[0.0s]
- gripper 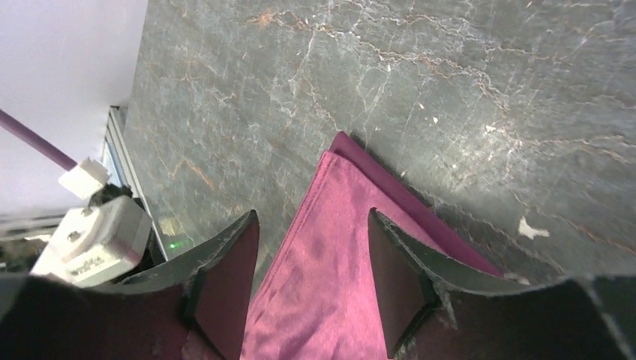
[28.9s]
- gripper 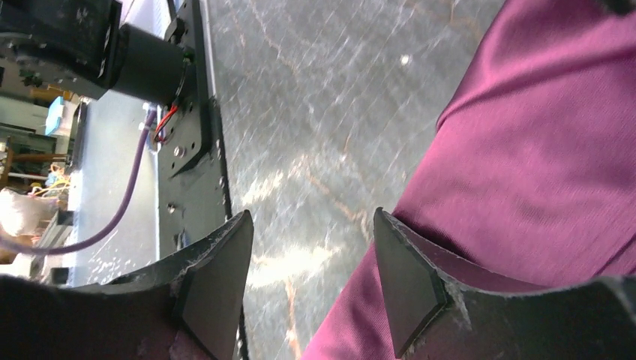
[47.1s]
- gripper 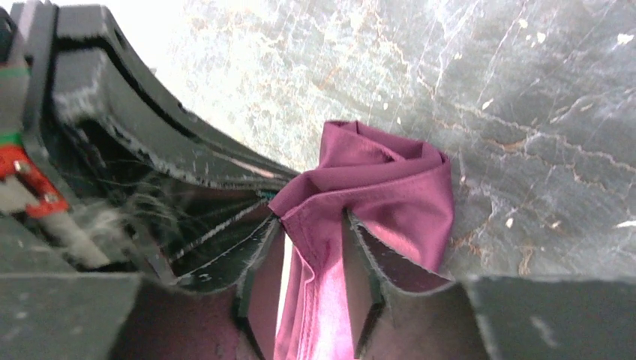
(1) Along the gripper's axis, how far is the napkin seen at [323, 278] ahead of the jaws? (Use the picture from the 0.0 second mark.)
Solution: I'd say 0.2in.
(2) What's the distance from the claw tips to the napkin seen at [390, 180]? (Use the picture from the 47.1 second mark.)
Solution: Roughly 1.5in.
